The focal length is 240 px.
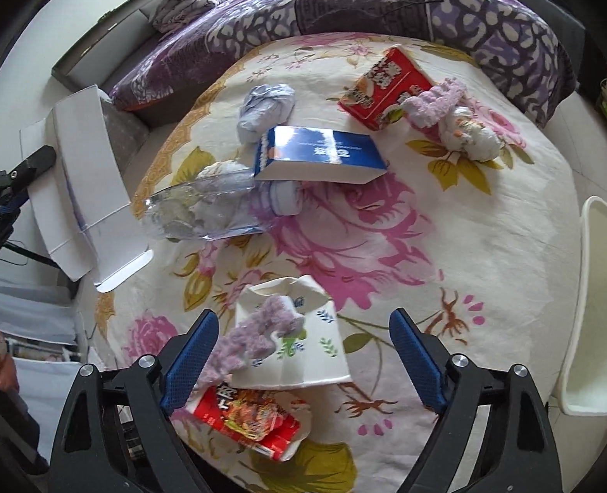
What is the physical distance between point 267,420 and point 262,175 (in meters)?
0.176

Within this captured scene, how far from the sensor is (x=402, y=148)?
0.641 ft

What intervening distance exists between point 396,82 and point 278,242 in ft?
0.607

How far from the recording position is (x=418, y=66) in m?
0.152

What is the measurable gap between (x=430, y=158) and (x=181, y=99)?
93.2cm

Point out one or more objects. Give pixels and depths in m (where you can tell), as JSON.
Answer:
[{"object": "round table", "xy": [500, 244], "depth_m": 0.141}, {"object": "white bin", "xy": [593, 306]}, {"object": "fuzzy lilac strip", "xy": [256, 337], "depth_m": 0.136}, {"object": "crumpled red snack wrapper", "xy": [248, 423], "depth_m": 0.126}, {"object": "crumpled pale plastic bag", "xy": [267, 109], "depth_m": 0.228}, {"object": "red carton", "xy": [383, 89], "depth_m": 0.173}]

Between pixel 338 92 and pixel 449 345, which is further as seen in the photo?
pixel 338 92

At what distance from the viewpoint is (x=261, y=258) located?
21.2cm

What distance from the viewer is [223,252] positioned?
229 mm

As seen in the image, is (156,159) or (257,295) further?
(156,159)

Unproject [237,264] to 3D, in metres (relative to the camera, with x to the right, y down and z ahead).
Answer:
(-0.062, 0.017, 0.220)

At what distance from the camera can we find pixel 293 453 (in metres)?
0.119

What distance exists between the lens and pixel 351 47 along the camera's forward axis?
0.267m

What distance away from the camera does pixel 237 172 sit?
0.698ft

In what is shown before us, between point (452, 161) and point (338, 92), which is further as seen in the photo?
point (338, 92)

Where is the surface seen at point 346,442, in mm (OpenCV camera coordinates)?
(33, 151, 136)

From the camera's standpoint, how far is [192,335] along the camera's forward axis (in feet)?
0.287

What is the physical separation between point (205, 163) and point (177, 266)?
0.141 metres
